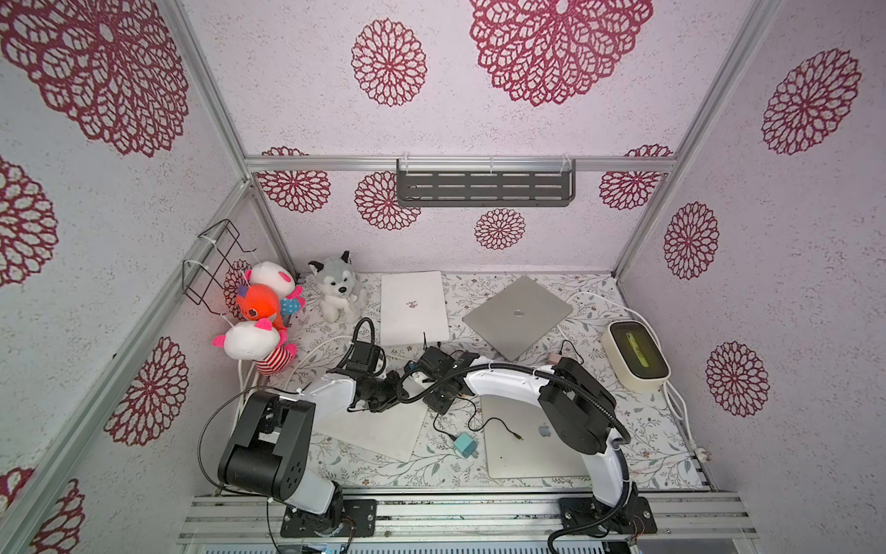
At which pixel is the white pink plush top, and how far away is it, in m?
(272, 274), 0.952 m
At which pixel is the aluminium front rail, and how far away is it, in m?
(404, 518), 0.769 m
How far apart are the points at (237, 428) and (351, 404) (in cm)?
22.4
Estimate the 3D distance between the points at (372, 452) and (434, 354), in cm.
30.8
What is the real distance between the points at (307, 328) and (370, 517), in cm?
58.6
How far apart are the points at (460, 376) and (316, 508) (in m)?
0.348
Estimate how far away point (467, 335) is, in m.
1.073
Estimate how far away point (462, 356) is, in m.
0.716
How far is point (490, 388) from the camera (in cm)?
64.1
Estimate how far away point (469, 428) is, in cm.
86.8
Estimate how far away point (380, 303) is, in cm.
114.4
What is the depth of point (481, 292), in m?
1.189
